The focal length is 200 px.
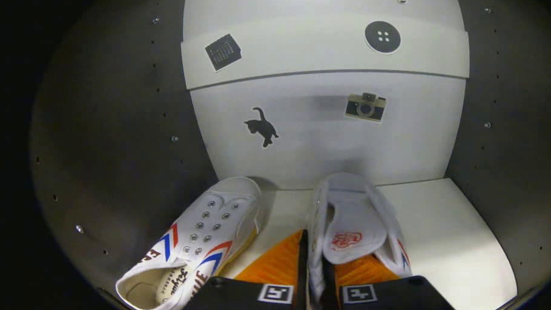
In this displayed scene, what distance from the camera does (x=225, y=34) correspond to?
0.587 feet

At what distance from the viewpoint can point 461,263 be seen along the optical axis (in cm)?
9.4

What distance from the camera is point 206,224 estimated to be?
168 mm

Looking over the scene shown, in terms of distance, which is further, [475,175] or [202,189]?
[202,189]

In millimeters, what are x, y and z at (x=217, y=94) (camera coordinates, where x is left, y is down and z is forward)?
(72, -81, 221)

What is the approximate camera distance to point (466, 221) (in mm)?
132

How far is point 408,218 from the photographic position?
0.17 meters

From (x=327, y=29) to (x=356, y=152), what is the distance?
6.55 inches

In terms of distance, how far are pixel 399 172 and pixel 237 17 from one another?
0.990ft

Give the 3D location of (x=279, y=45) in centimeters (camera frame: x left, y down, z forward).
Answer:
(0.3, -13.0, 17.7)

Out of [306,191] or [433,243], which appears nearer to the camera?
[433,243]

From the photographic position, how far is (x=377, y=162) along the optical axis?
0.23 metres

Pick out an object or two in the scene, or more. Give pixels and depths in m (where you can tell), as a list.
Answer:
- round black button [382,37]: 0.146 m
- white canvas sneaker [354,224]
- shoe cabinet [108,157]
- dark square calendar-like sticker [222,51]: 0.191 m
- black cat [262,126]: 0.232 m
- pale back panel [315,134]: 0.224 m

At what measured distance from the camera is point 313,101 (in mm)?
203

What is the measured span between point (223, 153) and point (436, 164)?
299 mm

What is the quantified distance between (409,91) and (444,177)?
6.56 inches

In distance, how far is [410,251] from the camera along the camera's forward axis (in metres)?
0.13

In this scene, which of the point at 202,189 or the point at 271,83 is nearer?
the point at 271,83
